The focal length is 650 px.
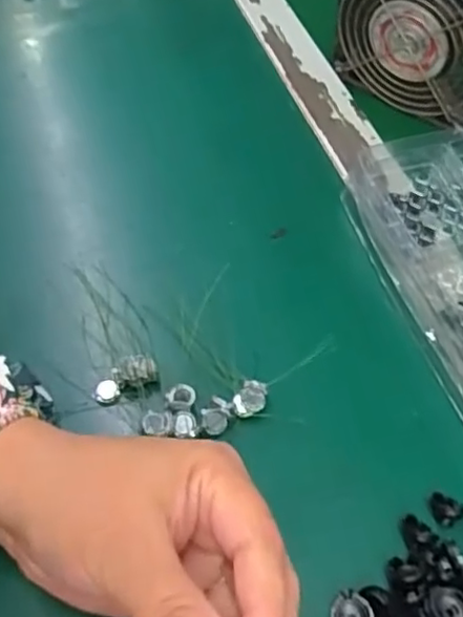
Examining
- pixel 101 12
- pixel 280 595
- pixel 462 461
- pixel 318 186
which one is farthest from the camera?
pixel 101 12

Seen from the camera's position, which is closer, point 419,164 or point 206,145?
point 419,164

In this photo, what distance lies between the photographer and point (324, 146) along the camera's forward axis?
1.439 feet

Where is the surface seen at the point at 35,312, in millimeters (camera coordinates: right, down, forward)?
(-111, 1, 377)

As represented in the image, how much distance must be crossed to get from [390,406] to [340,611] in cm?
9.3

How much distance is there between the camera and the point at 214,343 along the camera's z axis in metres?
0.351

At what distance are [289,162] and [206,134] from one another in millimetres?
69

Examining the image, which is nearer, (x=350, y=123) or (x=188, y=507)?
(x=188, y=507)

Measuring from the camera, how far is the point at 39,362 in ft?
1.178

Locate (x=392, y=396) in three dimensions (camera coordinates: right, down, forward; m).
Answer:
(0.081, 0.043, 0.337)

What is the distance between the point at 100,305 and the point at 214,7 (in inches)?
12.47

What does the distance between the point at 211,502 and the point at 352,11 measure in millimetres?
360

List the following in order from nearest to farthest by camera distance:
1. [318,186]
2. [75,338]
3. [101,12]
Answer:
1. [75,338]
2. [318,186]
3. [101,12]

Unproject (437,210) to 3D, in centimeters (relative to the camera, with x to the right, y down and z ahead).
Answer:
(12.4, -5.9, 38.6)

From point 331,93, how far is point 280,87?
0.038 metres

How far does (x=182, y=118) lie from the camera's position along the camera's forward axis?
477 mm

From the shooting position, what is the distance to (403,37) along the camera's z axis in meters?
0.427

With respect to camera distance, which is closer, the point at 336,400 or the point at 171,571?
the point at 171,571

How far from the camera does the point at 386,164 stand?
15.67 inches

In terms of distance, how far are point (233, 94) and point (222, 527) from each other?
1.137ft

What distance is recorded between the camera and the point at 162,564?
218 mm

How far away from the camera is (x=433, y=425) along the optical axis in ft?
1.088

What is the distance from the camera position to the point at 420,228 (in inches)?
15.03
